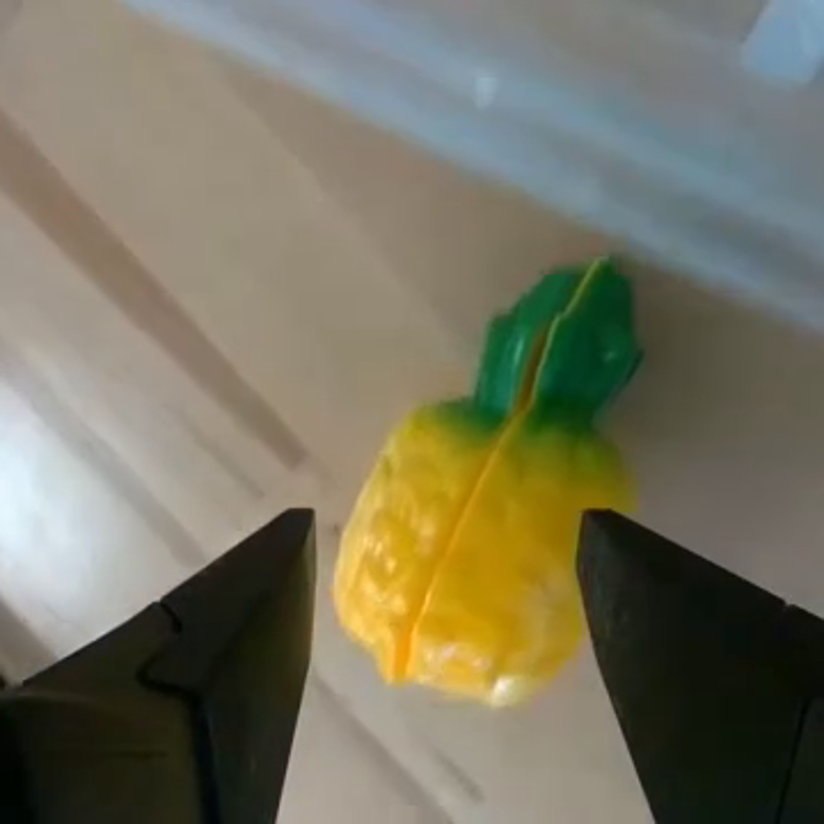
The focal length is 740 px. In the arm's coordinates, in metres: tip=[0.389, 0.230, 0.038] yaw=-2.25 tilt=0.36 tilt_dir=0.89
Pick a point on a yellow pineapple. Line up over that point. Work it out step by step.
Yellow pineapple: at (486, 532)
Spot straight below the gripper: (471, 534)
Offset right in the image ≈ 0.003 m
Offset up in the image ≈ 0.000 m
Image right, in the arm's axes = (cos(yaw), sin(yaw)) = (cos(-2.25), sin(-2.25)) = (-0.628, -0.778)
Image up, in the arm's axes = (-sin(yaw), cos(yaw)) = (0.778, -0.628)
Move = offset right × image right + offset up × image up = 0.003 × (-0.628, -0.778) + 0.000 × (0.778, -0.628) = (-0.002, -0.002) m
Target = tip + move = (0.389, 0.230) + (-0.002, -0.002) = (0.387, 0.228) m
Length of the move = √((-0.002)² + (-0.002)²) = 0.003 m
Already lined up (within 0.02 m)? 0.003 < 0.02, so yes
